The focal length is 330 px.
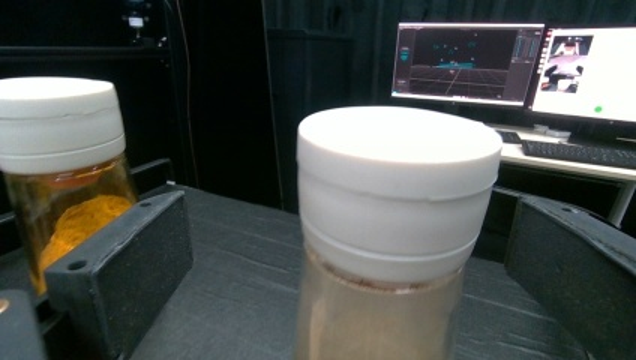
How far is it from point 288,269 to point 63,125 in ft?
0.505

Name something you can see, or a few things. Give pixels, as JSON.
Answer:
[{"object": "pale jar", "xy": [393, 248]}]

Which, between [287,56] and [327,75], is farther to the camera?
[327,75]

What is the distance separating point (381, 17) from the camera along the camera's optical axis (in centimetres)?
171.7

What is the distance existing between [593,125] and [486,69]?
0.488m

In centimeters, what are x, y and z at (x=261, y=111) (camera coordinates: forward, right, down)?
(125.2, -21.4, -26.1)

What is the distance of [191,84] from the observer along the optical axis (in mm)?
1277

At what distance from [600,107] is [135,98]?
1713 mm

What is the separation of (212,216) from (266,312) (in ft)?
0.419

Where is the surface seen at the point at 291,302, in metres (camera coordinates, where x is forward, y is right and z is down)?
(0.201, -0.016, 0.076)

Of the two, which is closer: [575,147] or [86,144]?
[86,144]

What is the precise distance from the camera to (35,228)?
0.144 m

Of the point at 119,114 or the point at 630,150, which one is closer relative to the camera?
the point at 119,114

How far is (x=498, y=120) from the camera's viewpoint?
153.4cm

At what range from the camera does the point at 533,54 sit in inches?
53.12

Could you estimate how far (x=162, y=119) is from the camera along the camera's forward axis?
4.016ft

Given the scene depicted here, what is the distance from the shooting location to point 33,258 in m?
0.151

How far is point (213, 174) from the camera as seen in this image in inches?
55.58
